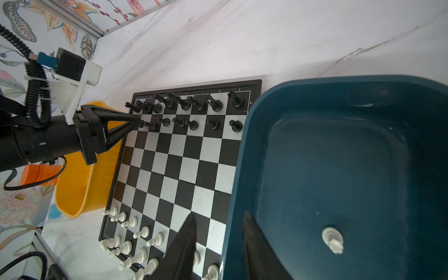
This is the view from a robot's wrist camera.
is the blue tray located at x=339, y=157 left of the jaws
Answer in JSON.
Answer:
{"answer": false}
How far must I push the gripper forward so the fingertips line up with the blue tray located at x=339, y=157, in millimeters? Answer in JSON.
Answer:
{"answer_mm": 85}
